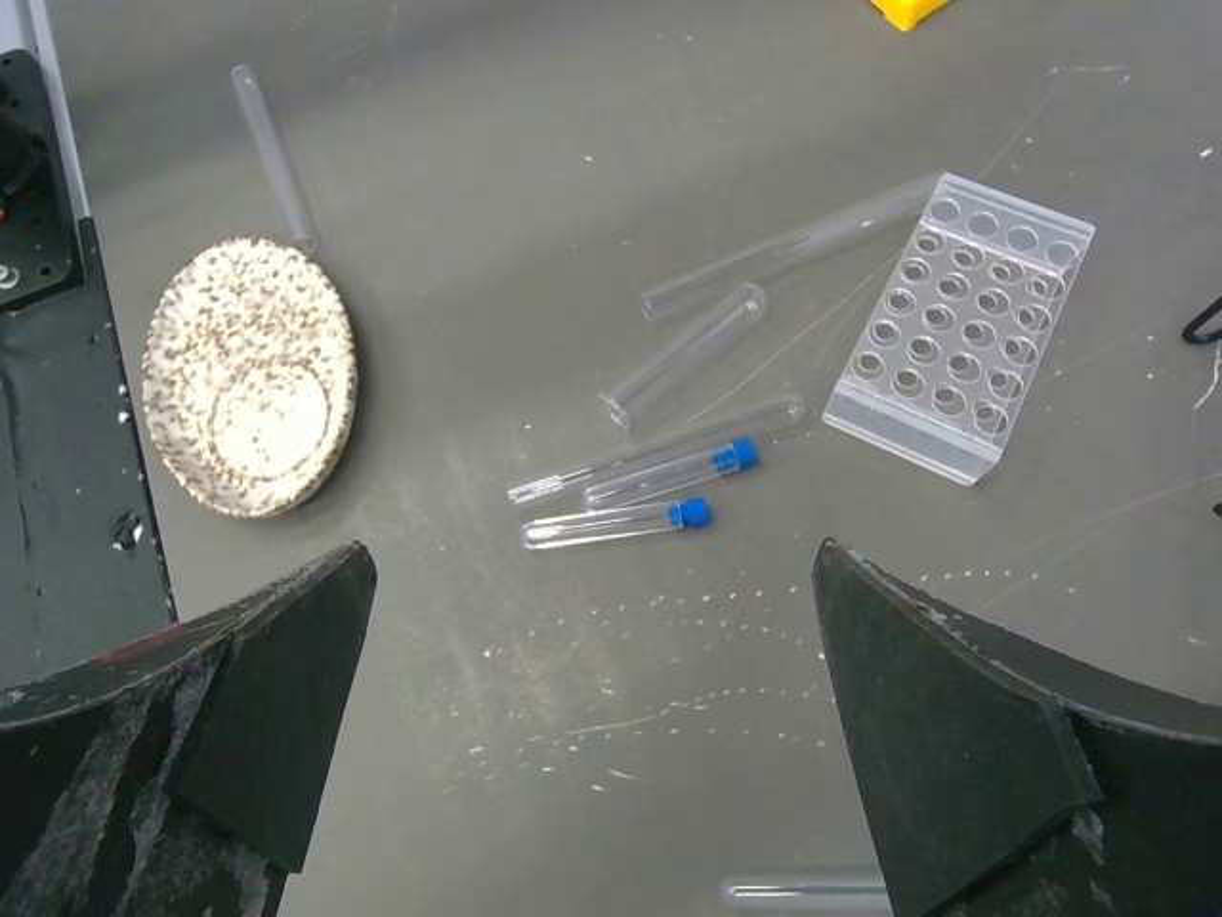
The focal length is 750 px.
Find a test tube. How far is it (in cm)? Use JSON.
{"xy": [711, 335], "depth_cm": 38.4}
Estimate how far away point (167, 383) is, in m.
0.395
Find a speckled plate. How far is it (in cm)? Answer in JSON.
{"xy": [249, 371], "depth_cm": 39.4}
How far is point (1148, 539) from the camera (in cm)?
33.1
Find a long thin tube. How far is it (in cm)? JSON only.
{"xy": [770, 419], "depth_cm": 36.6}
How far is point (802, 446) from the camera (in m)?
0.360
